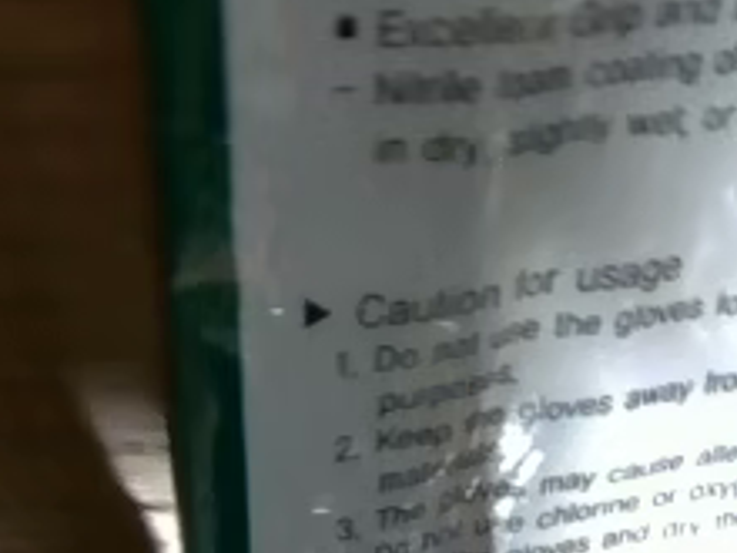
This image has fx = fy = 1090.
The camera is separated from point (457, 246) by 7.2 centimetres.
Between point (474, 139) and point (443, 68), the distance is 0.5 centimetres.
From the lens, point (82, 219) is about 7.0 centimetres away.
